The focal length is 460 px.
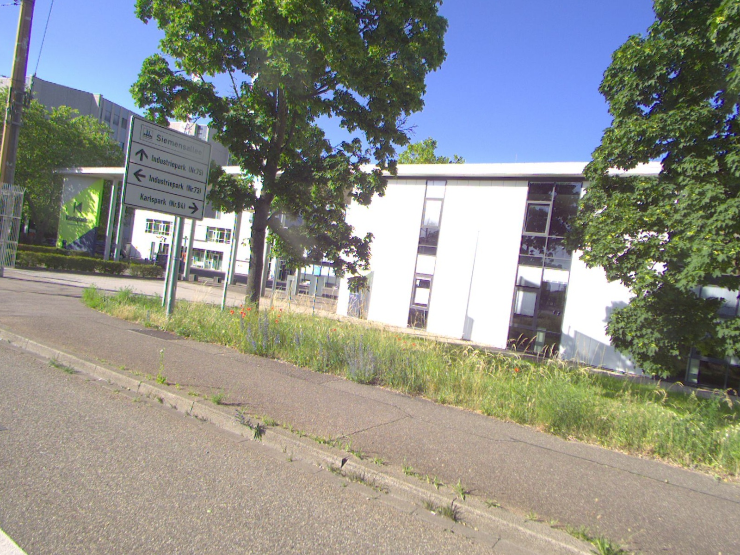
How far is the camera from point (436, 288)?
913 inches

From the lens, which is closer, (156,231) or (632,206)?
(632,206)

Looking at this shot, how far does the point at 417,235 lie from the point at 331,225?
8443mm

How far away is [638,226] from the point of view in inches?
321

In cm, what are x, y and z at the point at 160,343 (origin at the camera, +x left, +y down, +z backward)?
(378, 115, -846)

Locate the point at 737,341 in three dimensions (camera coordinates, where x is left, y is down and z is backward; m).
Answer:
(-6.18, 1.03, -7.31)

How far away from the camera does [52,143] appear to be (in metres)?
47.1

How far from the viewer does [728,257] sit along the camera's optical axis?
677cm

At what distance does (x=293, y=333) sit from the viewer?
28.4 ft

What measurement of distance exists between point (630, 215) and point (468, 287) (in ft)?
45.8

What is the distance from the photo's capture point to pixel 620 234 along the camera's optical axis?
324 inches

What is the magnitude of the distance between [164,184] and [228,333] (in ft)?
12.4

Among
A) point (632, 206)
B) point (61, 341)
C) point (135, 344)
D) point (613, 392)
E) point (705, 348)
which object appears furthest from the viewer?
point (613, 392)

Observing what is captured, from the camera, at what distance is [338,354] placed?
7927 mm

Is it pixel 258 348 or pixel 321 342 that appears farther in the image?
pixel 258 348

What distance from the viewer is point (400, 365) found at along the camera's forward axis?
22.9ft

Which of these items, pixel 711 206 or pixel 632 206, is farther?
pixel 632 206

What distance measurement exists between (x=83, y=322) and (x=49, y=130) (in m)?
47.5

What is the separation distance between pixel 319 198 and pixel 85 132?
47275 mm

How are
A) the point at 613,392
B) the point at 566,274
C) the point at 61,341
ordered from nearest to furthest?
the point at 61,341
the point at 613,392
the point at 566,274

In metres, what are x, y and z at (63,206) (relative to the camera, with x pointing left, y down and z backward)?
(30.19, -6.75, -47.08)

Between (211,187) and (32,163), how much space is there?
47156 mm

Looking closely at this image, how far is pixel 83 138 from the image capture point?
4645cm
